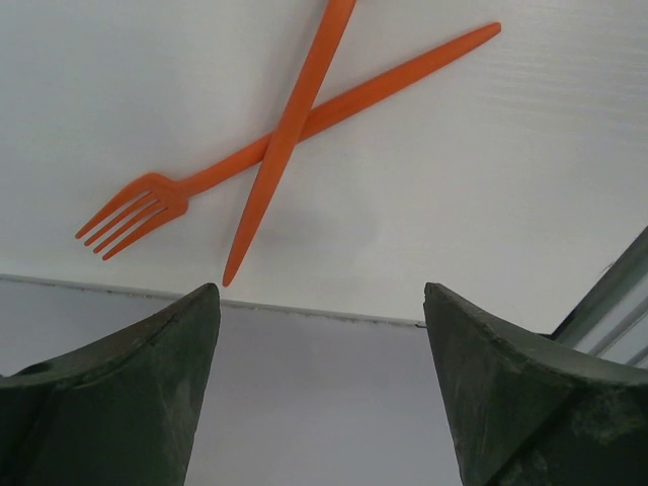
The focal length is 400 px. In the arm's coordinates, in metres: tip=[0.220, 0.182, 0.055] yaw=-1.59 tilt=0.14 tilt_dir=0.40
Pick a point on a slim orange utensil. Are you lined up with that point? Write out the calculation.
Slim orange utensil: at (336, 17)
Going straight down, the gripper lands at: (327, 221)
Gap right in the picture ≈ 0.003 m
Gap up in the picture ≈ 0.085 m
Picture right, in the arm's axes = (cos(yaw), sin(yaw)) = (cos(-1.59), sin(-1.59)) = (-0.019, -1.000)
Picture up, in the arm's axes = (-sin(yaw), cos(yaw)) = (1.000, -0.019)
Move = gap right · picture right + gap up · picture up = 0.003 · (-0.019, -1.000) + 0.085 · (1.000, -0.019) = (0.085, -0.005) m
Target = tip + move = (0.220, 0.182) + (0.085, -0.005) = (0.305, 0.177) m
Length of the move = √(0.085² + (-0.005)²) = 0.085 m
Lined up (within 0.02 m)? 0.085 ≥ 0.02, so no
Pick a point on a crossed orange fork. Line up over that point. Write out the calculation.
Crossed orange fork: at (154, 199)
Going straight down, the gripper lands at: (327, 221)
Gap right in the picture ≈ -0.076 m
Gap up in the picture ≈ 0.013 m
Picture right, in the arm's axes = (cos(yaw), sin(yaw)) = (cos(-1.59), sin(-1.59)) = (-0.019, -1.000)
Picture up, in the arm's axes = (-sin(yaw), cos(yaw)) = (1.000, -0.019)
Move = gap right · picture right + gap up · picture up = -0.076 · (-0.019, -1.000) + 0.013 · (1.000, -0.019) = (0.014, 0.076) m
Target = tip + move = (0.220, 0.182) + (0.014, 0.076) = (0.234, 0.258) m
Length of the move = √(0.014² + 0.076²) = 0.077 m
Lined up to begin with (within 0.02 m)? 0.077 ≥ 0.02, so no
